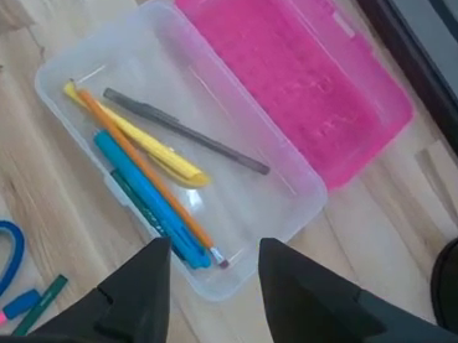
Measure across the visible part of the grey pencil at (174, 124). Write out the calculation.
Real span ≈ 15.2 cm
Edges: (105, 91), (269, 170)
Span in the image = √((269 - 105)² + (170 - 91)²) = 182 px
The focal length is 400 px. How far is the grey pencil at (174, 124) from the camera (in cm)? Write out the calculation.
Depth = focal length × real span / span in the image = 400 × 15.2 / 182 = 33.4 cm
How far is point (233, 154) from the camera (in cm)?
34.1
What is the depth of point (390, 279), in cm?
35.6
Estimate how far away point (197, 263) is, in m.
0.31
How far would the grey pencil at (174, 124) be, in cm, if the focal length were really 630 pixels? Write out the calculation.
Depth = focal length × real span / span in the image = 630 × 15.2 / 182 = 52.6 cm
